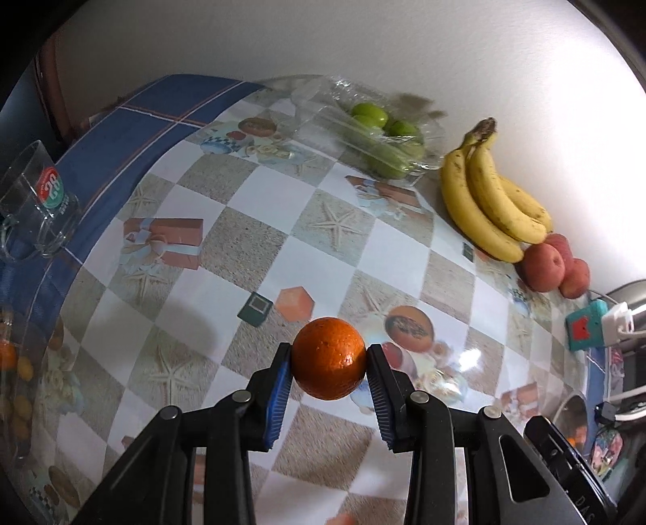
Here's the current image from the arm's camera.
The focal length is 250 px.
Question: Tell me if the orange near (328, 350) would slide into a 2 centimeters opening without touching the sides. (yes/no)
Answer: No.

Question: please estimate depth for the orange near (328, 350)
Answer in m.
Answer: About 0.100 meters.

